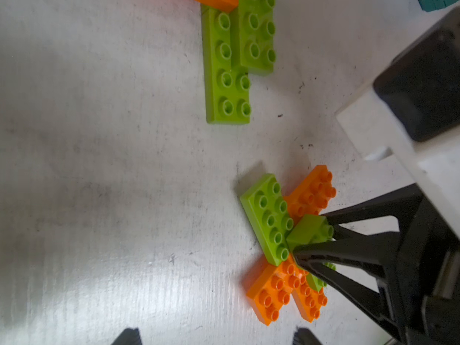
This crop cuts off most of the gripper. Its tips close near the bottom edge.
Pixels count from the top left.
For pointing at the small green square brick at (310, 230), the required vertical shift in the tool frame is down.
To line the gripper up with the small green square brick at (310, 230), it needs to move 74 millimeters to the right.
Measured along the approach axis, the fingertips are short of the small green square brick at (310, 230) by 104 millimeters.
